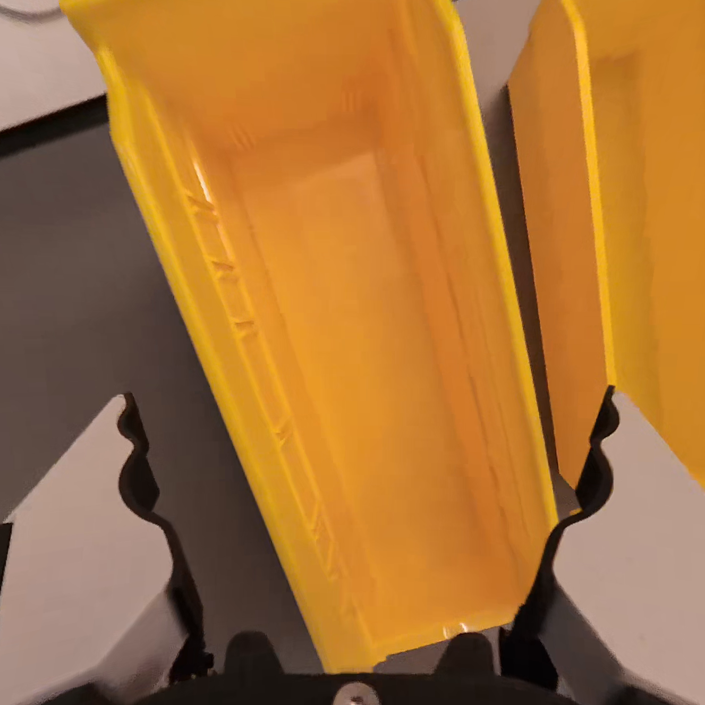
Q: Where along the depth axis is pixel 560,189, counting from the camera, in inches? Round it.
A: 9 inches
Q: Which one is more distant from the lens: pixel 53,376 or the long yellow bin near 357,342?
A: Pixel 53,376
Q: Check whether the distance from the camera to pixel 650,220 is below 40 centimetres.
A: Yes
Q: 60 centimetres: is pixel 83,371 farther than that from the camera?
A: No
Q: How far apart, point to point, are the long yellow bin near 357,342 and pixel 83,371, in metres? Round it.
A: 0.19 metres
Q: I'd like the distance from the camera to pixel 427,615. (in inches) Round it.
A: 9 inches
